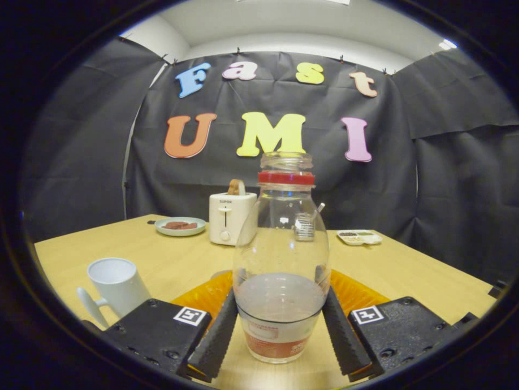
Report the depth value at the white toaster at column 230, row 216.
approx. 0.490 metres
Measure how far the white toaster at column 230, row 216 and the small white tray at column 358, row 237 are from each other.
approx. 0.451 metres
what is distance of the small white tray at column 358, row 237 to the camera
approx. 0.545 metres
